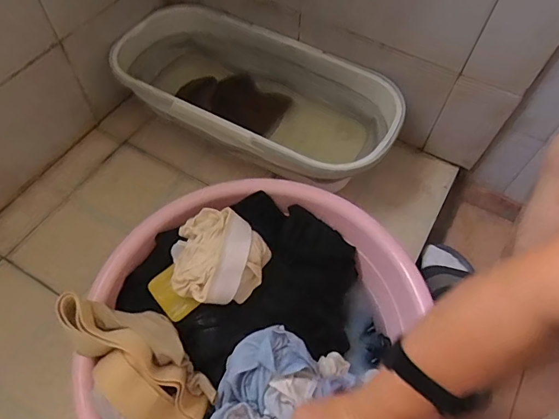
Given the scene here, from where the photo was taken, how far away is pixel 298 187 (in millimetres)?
588

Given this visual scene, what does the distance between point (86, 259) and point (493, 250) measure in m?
0.742

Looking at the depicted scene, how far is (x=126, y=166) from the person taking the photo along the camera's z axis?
80.8 centimetres

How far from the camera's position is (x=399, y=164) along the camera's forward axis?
0.824 meters

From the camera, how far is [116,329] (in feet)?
1.516

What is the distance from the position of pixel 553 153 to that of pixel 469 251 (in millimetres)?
359

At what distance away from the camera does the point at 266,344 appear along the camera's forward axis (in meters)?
0.469

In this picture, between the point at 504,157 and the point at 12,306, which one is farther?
the point at 504,157

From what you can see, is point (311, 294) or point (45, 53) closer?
point (311, 294)

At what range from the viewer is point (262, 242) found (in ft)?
1.701

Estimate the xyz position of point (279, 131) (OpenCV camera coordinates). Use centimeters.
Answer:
(0.1, -15.9, 85.6)

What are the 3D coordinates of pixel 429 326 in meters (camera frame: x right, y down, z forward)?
(0.129, 0.101, 0.362)

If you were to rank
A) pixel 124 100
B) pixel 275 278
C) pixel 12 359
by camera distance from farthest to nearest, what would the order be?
pixel 124 100, pixel 12 359, pixel 275 278

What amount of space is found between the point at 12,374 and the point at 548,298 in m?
0.667

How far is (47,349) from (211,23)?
0.637 m

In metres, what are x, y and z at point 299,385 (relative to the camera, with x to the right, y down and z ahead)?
(0.022, 0.198, 0.475)

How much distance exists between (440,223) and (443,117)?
0.205 m

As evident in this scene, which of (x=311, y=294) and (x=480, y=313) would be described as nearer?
(x=480, y=313)

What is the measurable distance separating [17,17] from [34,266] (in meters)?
0.381

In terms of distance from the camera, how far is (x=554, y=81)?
25.25 inches

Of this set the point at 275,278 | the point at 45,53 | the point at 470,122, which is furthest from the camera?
the point at 470,122

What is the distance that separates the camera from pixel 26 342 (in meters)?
0.627

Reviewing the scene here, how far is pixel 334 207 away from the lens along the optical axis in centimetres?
58.2
